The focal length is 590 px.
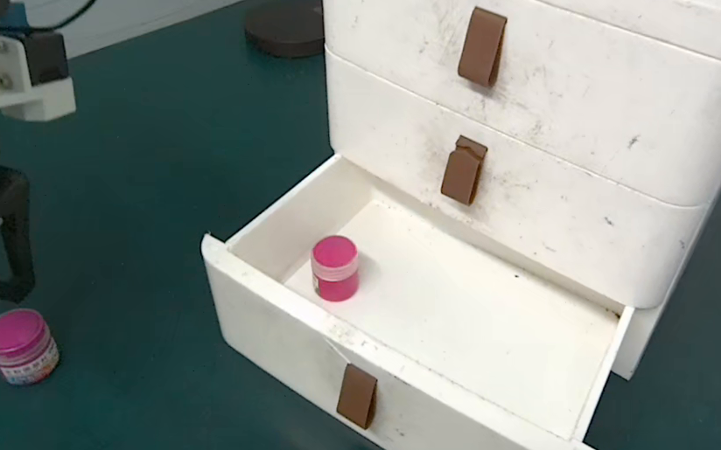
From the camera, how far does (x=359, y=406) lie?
344mm

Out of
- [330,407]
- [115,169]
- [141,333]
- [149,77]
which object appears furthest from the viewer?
[149,77]

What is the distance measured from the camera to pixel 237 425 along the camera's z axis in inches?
15.09

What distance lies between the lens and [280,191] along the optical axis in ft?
1.84

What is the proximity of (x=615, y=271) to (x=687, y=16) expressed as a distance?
5.85 inches

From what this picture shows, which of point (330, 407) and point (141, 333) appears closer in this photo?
point (330, 407)

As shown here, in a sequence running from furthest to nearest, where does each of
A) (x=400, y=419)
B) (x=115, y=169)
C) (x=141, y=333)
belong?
1. (x=115, y=169)
2. (x=141, y=333)
3. (x=400, y=419)

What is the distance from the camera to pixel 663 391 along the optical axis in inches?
15.97

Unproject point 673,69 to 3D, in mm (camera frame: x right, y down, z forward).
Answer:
(151, -70, 273)

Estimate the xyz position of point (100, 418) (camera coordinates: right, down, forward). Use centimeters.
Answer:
(-16.2, 11.5, 38.6)

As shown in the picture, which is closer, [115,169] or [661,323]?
[661,323]

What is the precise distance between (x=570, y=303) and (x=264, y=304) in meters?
0.25

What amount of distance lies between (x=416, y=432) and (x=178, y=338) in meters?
0.19

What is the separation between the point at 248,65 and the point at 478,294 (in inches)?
16.65

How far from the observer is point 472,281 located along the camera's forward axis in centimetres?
47.4

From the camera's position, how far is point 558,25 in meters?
0.30

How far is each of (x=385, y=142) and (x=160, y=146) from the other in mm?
279

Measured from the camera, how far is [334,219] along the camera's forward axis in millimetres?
493

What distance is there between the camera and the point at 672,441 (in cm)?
37.6

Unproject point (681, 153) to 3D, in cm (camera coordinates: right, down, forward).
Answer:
(16.6, -3.4, 29.1)

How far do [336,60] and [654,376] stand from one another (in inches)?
12.35

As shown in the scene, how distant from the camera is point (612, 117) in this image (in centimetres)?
30.6
